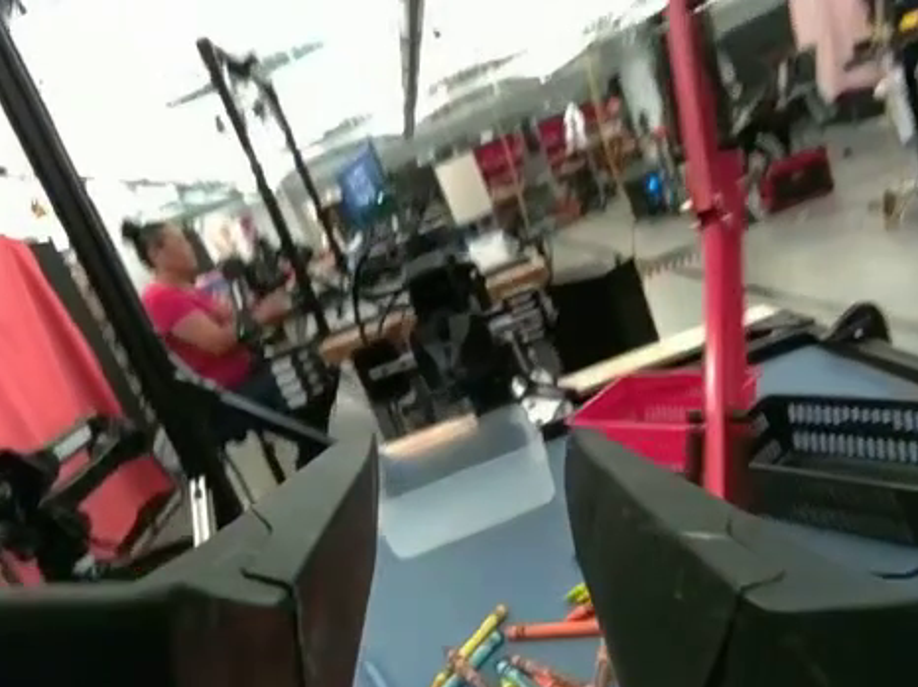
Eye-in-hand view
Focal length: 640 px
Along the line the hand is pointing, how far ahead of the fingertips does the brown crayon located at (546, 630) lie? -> About 25.3 cm
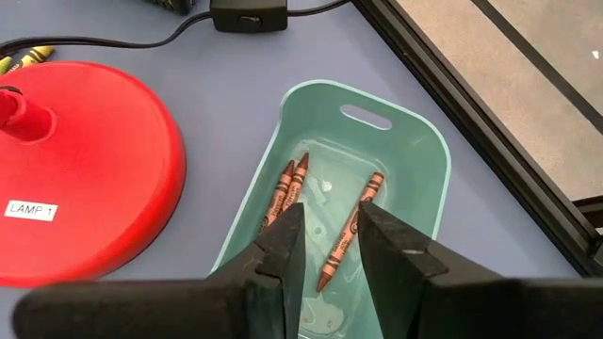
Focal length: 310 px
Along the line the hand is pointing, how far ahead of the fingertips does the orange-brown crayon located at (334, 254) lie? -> About 7.4 cm
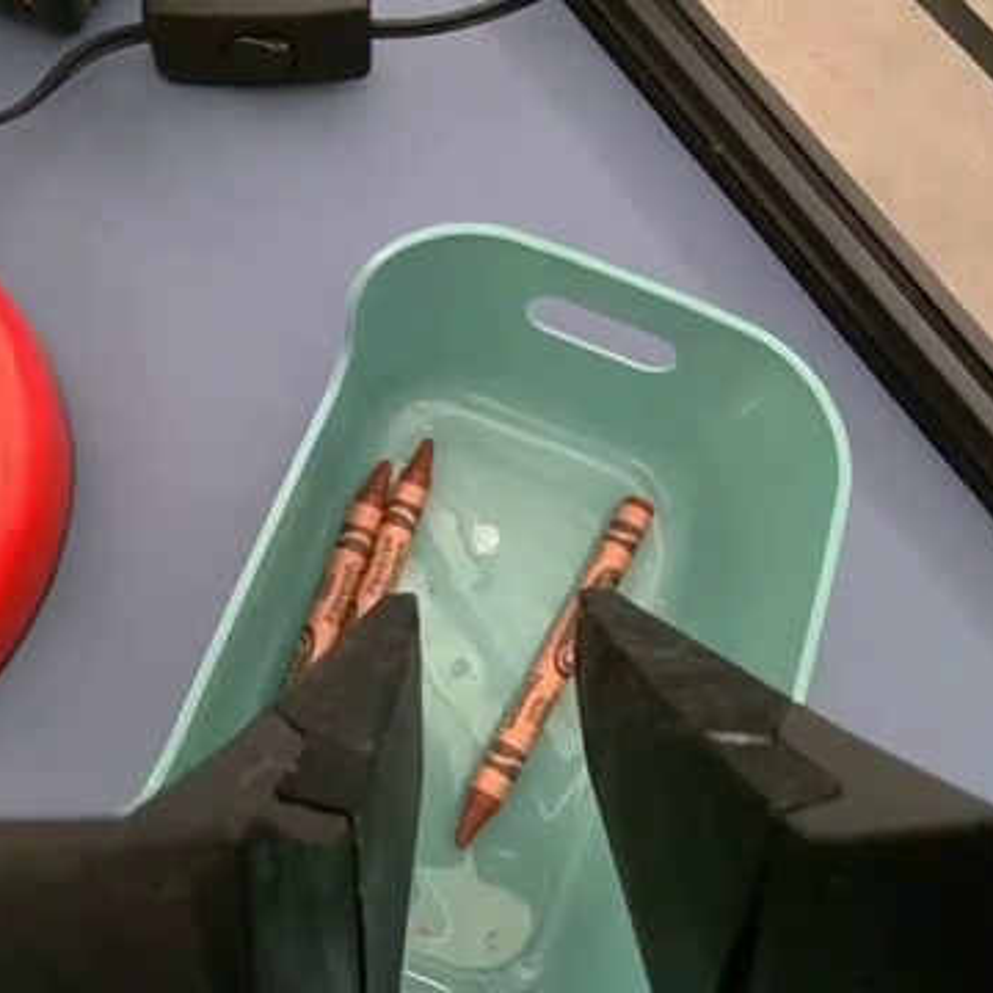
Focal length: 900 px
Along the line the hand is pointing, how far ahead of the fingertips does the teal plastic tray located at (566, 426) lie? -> About 12.1 cm
